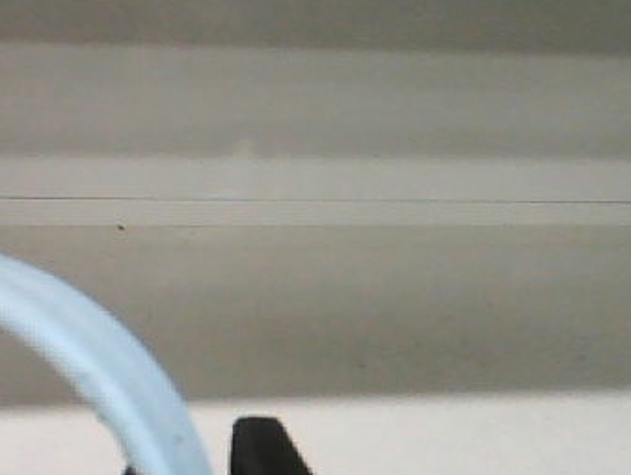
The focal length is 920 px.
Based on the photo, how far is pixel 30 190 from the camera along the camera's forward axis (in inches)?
23.71

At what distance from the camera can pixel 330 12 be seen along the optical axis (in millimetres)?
589

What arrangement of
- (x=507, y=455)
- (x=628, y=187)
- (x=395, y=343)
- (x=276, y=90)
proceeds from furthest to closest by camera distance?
(x=628, y=187) > (x=276, y=90) > (x=395, y=343) > (x=507, y=455)

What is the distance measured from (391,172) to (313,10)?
131 millimetres

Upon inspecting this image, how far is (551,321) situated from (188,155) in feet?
0.834

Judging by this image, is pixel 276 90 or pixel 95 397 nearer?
pixel 95 397

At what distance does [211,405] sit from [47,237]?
19.3 cm

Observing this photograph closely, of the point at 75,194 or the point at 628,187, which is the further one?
the point at 628,187

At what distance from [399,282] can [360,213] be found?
79 mm

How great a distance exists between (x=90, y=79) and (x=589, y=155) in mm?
356

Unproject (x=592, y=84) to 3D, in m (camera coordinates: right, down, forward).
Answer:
(0.187, -0.104, 0.657)

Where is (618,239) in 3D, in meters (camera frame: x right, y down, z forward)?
(0.220, 0.002, 0.706)

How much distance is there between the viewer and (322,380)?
48.7 cm

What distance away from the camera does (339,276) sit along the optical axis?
0.592 meters

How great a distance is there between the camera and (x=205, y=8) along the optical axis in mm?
570

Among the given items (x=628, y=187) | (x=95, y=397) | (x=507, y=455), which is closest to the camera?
(x=95, y=397)

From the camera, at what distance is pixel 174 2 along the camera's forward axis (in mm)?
564

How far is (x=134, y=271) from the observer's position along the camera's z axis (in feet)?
1.832

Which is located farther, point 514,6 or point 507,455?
point 514,6

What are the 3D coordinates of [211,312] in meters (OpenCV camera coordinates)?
(-0.061, 0.044, 0.531)

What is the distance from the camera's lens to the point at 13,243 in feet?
1.841

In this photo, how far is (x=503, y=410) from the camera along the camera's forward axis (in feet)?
1.607

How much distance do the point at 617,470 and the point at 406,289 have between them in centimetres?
17.5
